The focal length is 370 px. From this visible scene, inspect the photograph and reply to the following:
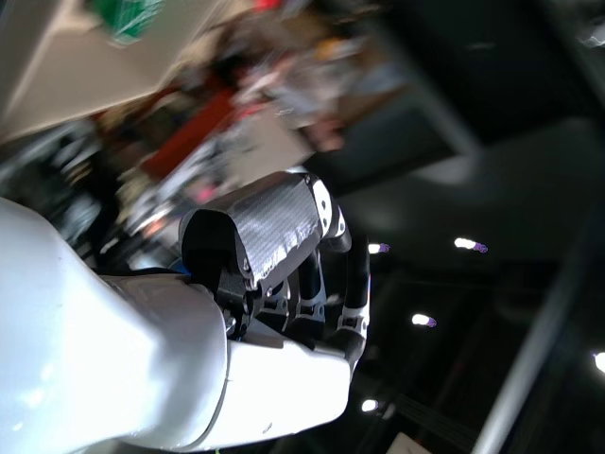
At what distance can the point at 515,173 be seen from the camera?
9.687 feet

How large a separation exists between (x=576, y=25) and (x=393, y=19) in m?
1.10

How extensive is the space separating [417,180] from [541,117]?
1.09m

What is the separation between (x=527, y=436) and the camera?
233.0cm

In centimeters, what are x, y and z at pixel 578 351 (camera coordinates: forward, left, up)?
(237.3, -175.3, -78.9)

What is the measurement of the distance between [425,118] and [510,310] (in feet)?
5.48

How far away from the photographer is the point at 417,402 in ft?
9.95

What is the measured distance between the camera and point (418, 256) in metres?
3.88

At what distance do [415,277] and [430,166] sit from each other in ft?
3.70

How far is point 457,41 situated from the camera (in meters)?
2.52

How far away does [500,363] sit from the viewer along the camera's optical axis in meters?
2.75

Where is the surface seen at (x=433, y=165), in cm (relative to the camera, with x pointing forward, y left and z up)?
(327.9, -112.5, 56.4)

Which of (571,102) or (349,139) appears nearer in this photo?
(571,102)

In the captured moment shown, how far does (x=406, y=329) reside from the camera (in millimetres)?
3434

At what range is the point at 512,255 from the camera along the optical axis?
3241 mm

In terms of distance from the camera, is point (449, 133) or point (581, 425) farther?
point (449, 133)

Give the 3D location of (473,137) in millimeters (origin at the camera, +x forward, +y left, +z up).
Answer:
(2975, -1343, 733)

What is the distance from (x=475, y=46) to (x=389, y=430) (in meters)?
3.01

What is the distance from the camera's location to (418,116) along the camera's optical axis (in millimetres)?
3030

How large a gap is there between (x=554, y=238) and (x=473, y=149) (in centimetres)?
97.0
